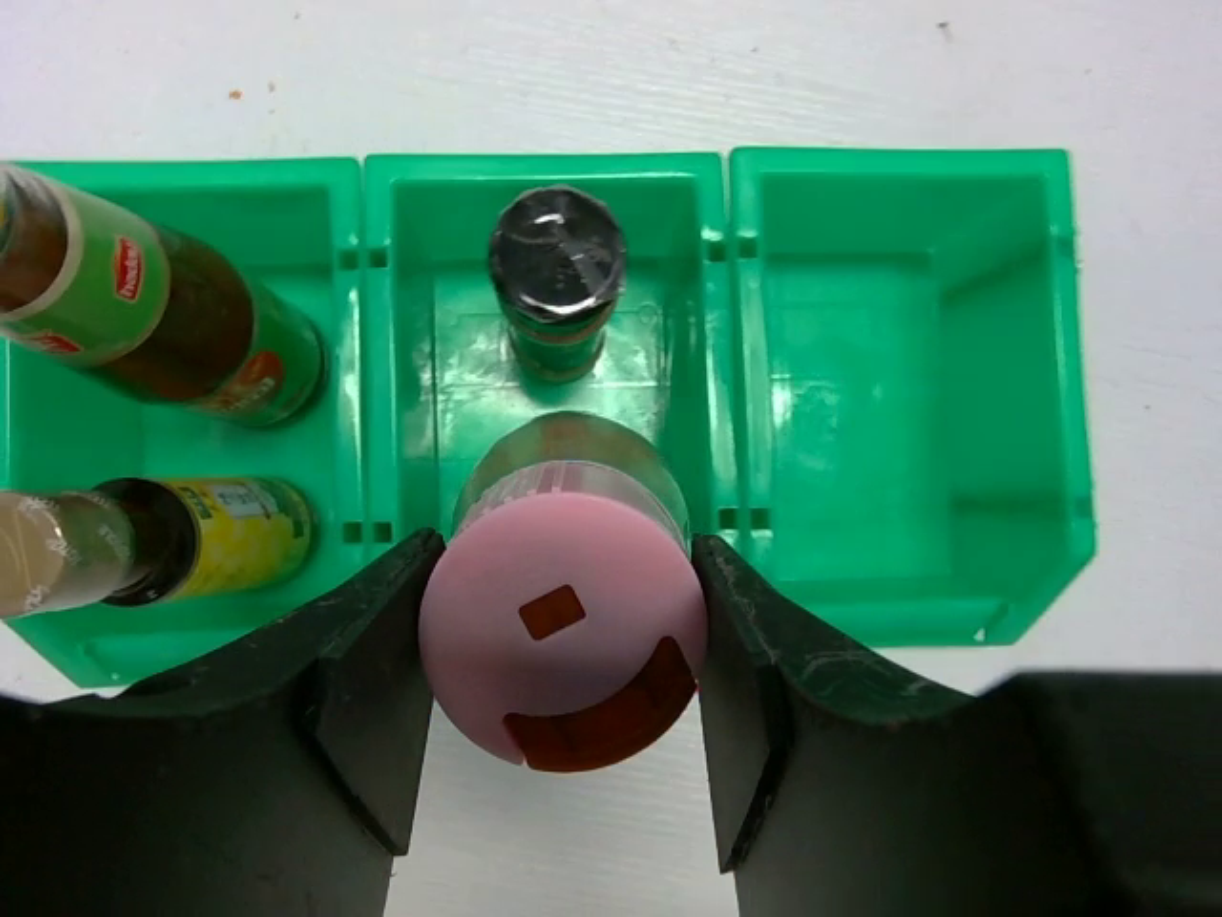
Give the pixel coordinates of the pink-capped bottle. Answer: [560, 621]
